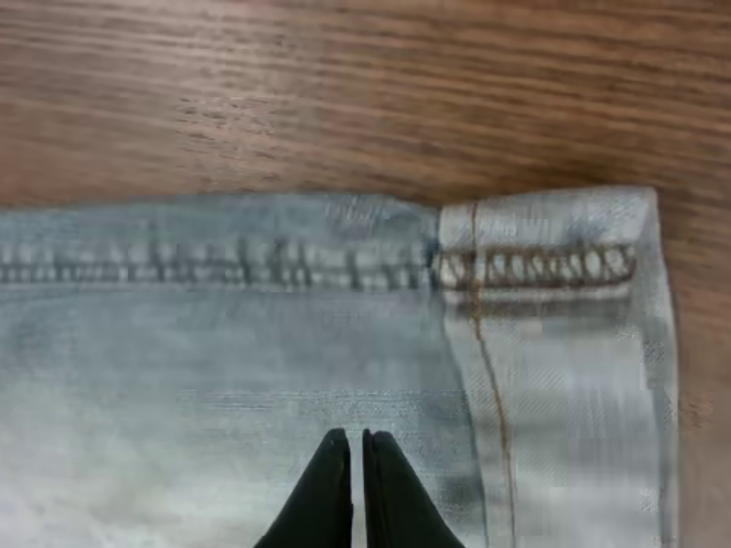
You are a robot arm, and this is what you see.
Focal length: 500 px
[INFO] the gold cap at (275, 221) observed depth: Not in the image
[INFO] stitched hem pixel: (553, 267)
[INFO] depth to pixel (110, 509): 0.163 m
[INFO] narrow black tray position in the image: Not in frame
